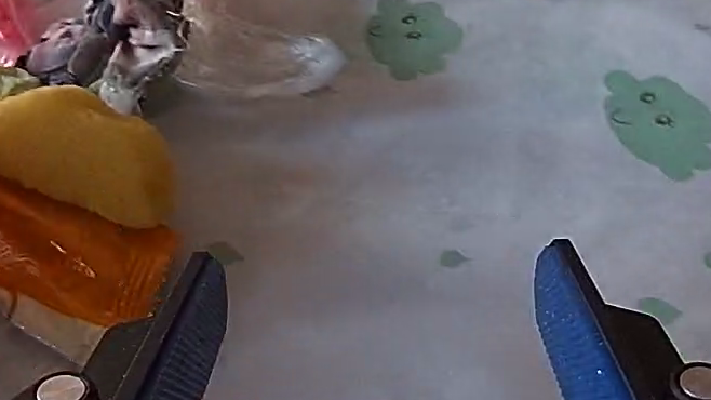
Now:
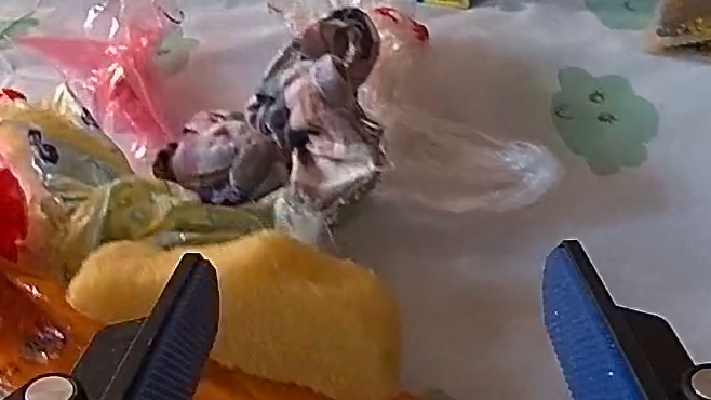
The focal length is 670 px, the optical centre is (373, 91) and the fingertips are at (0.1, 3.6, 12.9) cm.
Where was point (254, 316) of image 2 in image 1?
[45, 145]
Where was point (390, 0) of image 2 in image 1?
out of view
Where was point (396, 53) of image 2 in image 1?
out of view
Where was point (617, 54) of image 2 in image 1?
out of view
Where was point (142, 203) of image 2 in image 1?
out of view
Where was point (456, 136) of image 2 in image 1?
[261, 36]
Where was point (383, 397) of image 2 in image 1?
[143, 223]
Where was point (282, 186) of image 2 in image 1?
[105, 71]
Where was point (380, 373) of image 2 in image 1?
[143, 201]
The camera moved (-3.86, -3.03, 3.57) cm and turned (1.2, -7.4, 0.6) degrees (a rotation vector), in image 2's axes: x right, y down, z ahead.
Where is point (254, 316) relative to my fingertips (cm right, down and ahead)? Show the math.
Same point in image 1: (45, 145)
Lens distortion: noticeable, but triangulation still works here
With the camera's turn undone = (45, 145) rotated by (-1.2, 7.4, -0.6) degrees = (147, 159)
Disparity in y = 159 - 316 = -157 px
Pixels from centre = 159 - 91 = 68 px
Depth = (focal length * move down - pixels from centre * move ahead) / disparity = (670 * (-3.03) - 68 * 3.57) / (-157) = (-2030.1 - 242.76) / (-157) = -2272.86 / (-157) = 14.5 cm
Right of the camera ~ -2.7 cm
Down from the camera ~ 5.1 cm
From the fingertips = (right, down, depth) - fingertips = (-2.7, 5.1, 14.5) - (0.1, 3.6, 12.9) = (-2.8, 1.5, 1.6) cm
Between the fingers? no
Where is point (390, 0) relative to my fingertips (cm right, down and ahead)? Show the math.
Same point in image 1: out of view, so can't triangulate
Estimated depth ~ 28.1 cm
Right of the camera = (x - centre x) * depth / focal length = (390 - 373) * 28.1 / 670 = 0.7 cm
Down from the camera = (y - centre y) * depth / focal length = (0 - 91) * 28.1 / 670 = -3.8 cm
From the fingertips = (right, down, depth) - fingertips = (0.7, -3.8, 28.1) - (0.1, 3.6, 12.9) = (0.6, -7.4, 15.2) cm
Between the fingers? no
